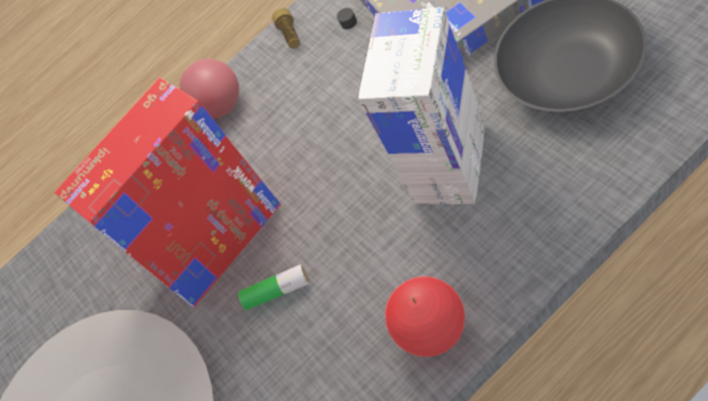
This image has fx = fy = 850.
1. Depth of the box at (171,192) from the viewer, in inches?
31.0 inches
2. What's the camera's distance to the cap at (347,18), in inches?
39.4 inches
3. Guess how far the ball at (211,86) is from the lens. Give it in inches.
37.6 inches
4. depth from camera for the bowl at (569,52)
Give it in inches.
34.9 inches
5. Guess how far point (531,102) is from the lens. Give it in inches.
33.6 inches
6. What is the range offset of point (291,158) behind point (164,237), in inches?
5.4 inches
